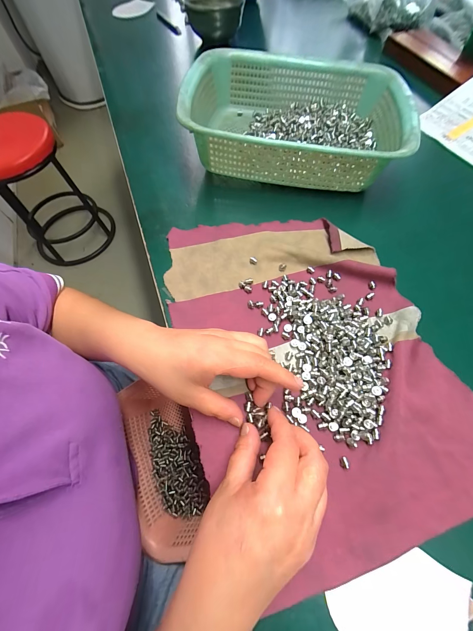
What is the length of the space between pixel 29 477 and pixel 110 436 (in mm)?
72

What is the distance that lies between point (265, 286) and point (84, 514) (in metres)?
0.255

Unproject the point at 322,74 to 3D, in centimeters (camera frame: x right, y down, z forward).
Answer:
(12.3, -34.6, 37.7)

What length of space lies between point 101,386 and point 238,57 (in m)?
0.494

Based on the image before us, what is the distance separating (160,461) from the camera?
0.397 m

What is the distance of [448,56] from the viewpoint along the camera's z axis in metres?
0.495

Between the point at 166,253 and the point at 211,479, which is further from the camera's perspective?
the point at 166,253

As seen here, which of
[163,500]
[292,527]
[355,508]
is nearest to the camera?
[292,527]

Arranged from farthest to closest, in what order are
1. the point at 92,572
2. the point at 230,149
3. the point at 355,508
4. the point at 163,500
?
the point at 163,500, the point at 230,149, the point at 355,508, the point at 92,572

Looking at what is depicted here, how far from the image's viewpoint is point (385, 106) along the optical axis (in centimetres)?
37.1

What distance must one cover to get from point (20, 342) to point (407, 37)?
0.814m

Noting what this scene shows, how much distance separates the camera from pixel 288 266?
0.316 metres

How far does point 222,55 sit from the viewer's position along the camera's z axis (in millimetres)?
400

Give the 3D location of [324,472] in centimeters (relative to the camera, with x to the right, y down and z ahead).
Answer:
(6.2, 11.1, 18.6)

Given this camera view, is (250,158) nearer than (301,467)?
No

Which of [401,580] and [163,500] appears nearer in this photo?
[401,580]

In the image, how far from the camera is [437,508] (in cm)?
21.0

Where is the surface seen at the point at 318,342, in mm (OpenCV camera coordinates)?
(82, 27, 263)

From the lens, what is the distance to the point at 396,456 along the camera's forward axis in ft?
0.739

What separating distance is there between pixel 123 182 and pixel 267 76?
7.376 ft

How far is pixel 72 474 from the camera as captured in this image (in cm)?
19.7

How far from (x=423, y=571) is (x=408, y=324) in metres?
0.198

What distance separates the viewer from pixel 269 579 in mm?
157
